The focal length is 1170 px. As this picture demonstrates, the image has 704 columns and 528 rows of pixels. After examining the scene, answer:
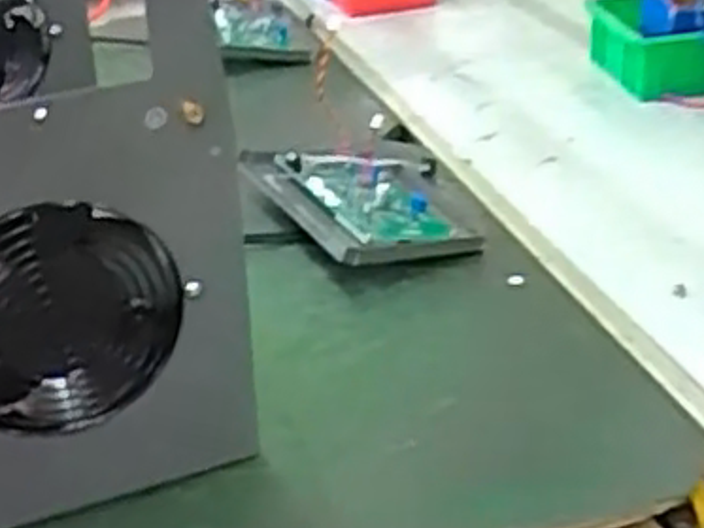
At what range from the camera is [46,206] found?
2.060 ft

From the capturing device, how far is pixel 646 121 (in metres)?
1.307

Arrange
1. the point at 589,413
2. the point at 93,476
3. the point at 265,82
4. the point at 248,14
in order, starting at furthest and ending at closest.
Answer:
the point at 248,14 > the point at 265,82 > the point at 589,413 > the point at 93,476

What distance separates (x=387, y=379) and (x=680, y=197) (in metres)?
0.466

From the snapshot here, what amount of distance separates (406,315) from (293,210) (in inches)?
7.13

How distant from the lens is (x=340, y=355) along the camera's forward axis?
0.892 metres

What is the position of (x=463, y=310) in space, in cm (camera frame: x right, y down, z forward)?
(8.9, 3.7, 94.3)

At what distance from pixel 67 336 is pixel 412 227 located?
1.375ft

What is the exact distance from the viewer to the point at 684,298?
0.952m

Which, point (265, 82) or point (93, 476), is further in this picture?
point (265, 82)

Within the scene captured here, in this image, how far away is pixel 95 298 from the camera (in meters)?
0.659

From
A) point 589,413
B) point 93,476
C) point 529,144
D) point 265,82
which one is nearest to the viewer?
point 93,476

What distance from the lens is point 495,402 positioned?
2.697ft

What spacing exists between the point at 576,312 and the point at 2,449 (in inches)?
18.04

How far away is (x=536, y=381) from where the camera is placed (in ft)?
2.732

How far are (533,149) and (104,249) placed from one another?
674 millimetres

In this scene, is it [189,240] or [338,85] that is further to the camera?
[338,85]

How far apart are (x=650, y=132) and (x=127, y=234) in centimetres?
79.3

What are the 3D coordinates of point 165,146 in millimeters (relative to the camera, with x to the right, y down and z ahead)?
(-103, -65, 637)

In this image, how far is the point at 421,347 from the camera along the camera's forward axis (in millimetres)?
888

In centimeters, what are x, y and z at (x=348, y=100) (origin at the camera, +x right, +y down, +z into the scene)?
(-0.4, -17.6, 126.0)

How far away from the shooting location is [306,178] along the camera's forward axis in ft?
3.472

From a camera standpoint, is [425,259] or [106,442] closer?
[106,442]
